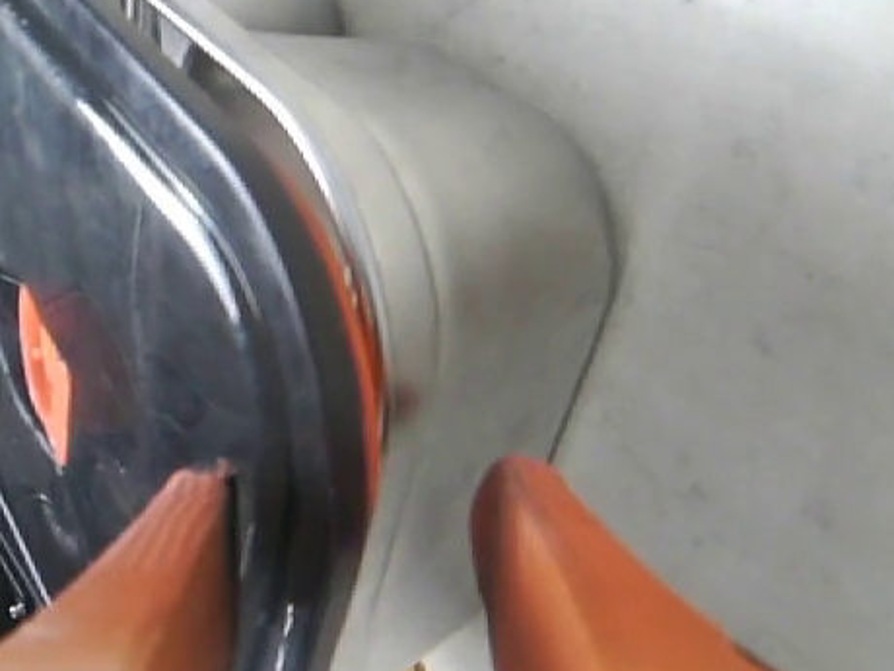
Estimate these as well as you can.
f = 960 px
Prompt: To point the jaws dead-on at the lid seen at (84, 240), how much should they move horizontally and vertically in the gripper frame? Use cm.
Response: Move the gripper 4.2 cm to the left and 2.7 cm up.

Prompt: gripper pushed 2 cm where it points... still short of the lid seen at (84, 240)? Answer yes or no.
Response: yes

